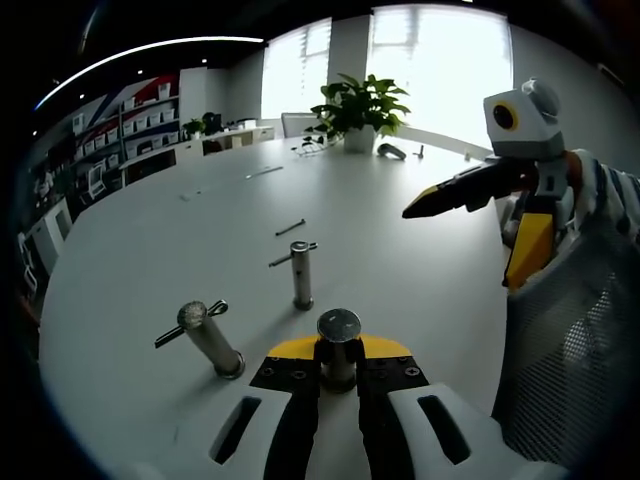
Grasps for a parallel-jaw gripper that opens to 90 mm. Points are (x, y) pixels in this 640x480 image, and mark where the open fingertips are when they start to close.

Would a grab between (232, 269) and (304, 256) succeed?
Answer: No

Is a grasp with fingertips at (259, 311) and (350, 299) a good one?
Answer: No

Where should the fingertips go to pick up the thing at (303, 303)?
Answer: [[274, 273], [323, 282]]

